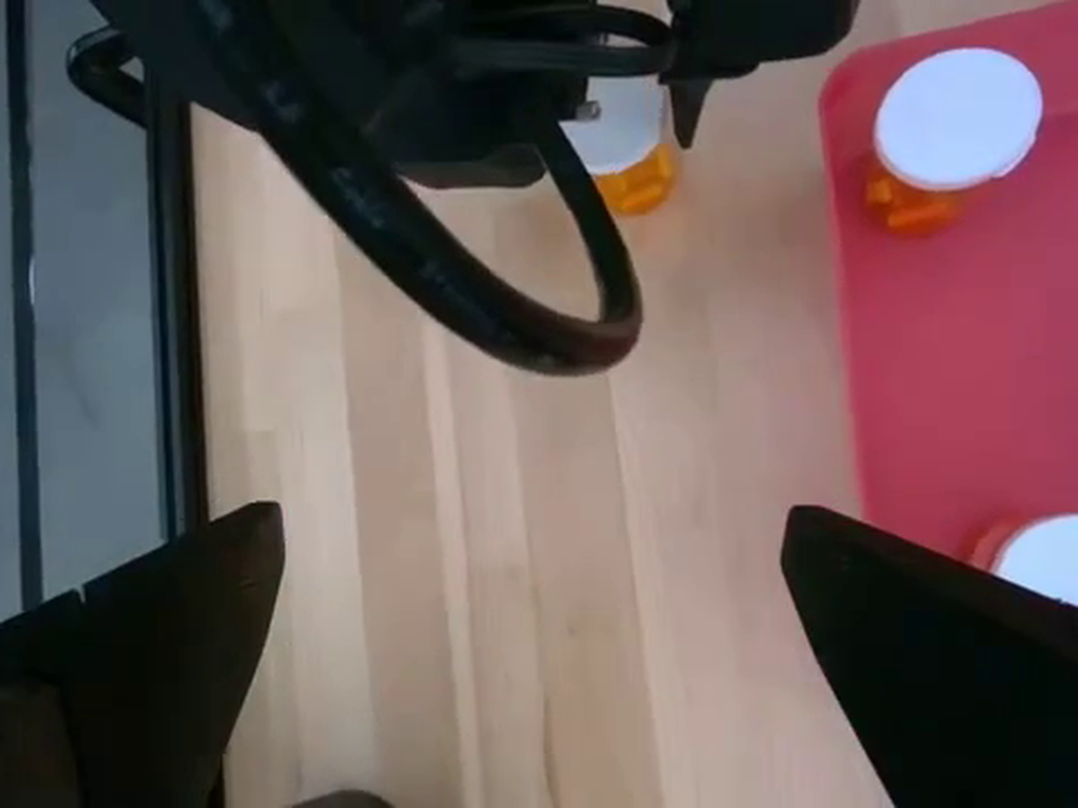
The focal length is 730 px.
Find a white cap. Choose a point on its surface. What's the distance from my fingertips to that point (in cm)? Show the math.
Where the fingertips would meet: pixel (509, 537), depth ≈ 11.0 cm
White cap: pixel (962, 108), depth ≈ 23.7 cm
Ahead = object depth - fingertip depth = 23.7 - 11.0 = 12.7 cm
Right of the fingertips ≈ 16.1 cm
Down from the fingertips ≈ -11.9 cm
Distance = √(ahead² + right² + down²) = √(12.7² + 16.1² + (-11.9)²) = 23.7 cm
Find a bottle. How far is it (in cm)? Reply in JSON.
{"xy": [618, 131], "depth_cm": 28.5}
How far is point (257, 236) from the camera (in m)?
0.43
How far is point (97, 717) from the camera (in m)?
0.07
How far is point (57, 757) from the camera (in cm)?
6.0
